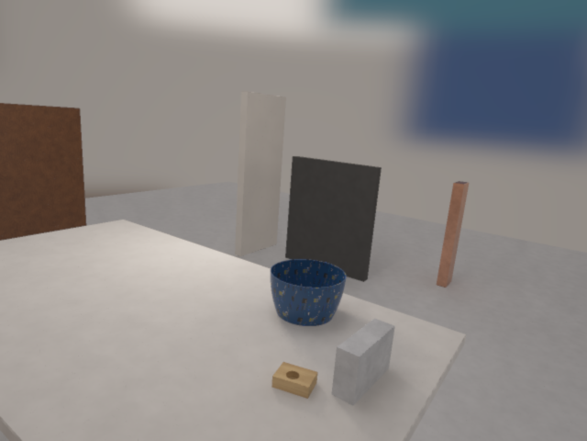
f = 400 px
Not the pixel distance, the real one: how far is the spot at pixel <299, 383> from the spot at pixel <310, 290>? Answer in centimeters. 26.4 cm
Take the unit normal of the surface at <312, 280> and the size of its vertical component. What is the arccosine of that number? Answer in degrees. 78°
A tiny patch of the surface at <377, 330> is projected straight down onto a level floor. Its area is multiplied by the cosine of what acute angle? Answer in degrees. 0°
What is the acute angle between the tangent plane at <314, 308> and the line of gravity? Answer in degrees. 12°
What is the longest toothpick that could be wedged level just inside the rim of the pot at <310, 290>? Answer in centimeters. 20.4 cm
